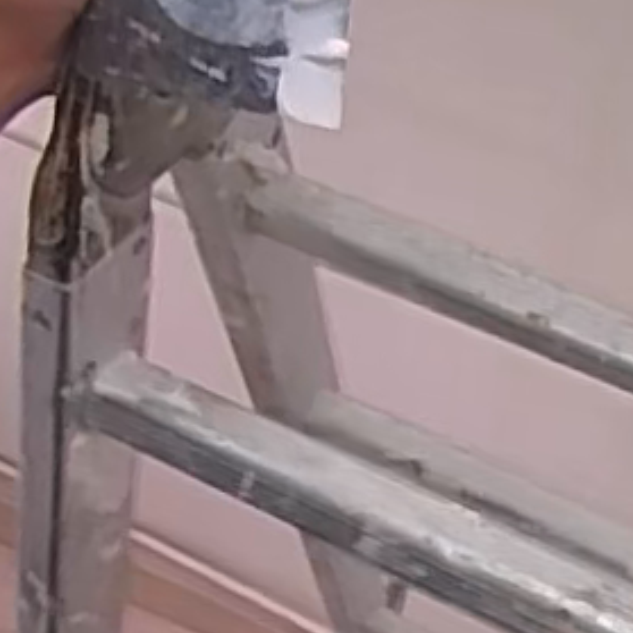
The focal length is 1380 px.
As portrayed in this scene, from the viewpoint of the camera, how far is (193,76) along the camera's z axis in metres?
0.46

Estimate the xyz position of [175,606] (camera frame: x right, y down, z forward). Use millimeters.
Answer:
(-260, 540, 2640)

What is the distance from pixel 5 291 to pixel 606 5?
160.6 cm

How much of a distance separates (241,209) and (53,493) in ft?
0.50

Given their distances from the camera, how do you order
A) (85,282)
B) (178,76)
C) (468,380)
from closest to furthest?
(178,76) < (85,282) < (468,380)

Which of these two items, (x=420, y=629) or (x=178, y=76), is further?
(x=420, y=629)

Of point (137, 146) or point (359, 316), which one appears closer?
point (137, 146)

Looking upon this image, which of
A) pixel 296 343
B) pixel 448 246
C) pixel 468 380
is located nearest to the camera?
pixel 448 246

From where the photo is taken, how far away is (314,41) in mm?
445

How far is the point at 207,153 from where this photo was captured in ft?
1.91

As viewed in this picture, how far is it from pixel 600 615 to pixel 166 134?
0.25 metres

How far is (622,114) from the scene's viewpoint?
1527 mm

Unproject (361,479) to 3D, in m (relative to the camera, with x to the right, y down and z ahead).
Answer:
(0.018, 0.064, 0.550)

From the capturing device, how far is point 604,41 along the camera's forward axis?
4.797 ft

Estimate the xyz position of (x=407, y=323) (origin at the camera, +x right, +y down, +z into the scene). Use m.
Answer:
(0.126, 0.009, 1.900)

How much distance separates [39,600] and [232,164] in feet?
0.70

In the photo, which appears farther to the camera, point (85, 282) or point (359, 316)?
point (359, 316)

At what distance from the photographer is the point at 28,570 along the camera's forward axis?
2.061 ft

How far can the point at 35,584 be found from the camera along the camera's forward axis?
634 millimetres

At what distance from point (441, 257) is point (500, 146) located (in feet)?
3.31

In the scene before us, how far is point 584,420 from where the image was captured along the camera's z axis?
1788 mm

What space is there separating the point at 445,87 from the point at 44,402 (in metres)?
1.07

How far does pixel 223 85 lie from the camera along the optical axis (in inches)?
17.87
